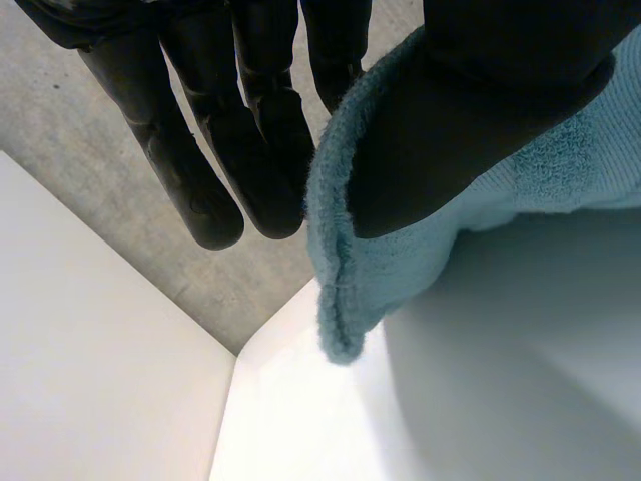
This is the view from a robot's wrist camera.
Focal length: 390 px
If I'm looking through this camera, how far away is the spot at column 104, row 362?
0.42 m.
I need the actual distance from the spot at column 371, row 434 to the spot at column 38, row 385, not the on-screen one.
0.29 m.
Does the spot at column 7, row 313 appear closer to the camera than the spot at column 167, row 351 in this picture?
Yes.
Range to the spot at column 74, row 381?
0.37 m.
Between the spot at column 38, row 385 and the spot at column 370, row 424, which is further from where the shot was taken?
The spot at column 38, row 385.
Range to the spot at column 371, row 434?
0.26 m.
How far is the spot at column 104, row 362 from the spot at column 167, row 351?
0.11 m.
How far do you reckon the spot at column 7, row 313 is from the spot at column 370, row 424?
0.35 m.
